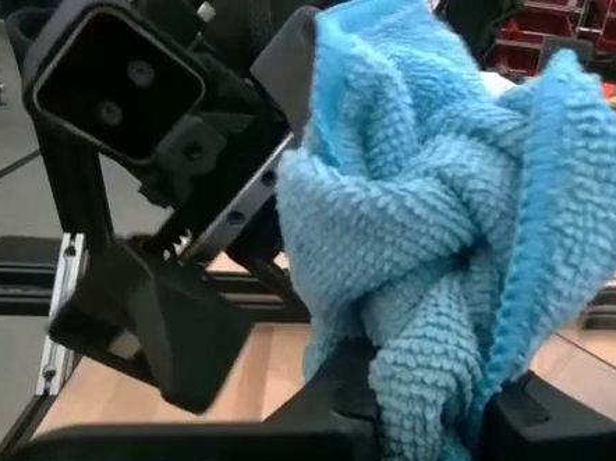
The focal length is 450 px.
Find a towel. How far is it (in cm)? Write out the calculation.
Pixel: (463, 194)
Endpoints: (280, 219), (590, 296)
Size in the image = √((590 - 280)² + (296 - 219)²) = 319 px
Real size ≈ 5.8 cm
Depth = focal length × real size / size in the image = 450 × 5.8 / 319 = 8.2 cm
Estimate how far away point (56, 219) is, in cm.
221.9
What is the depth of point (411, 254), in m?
0.080
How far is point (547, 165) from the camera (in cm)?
7.6
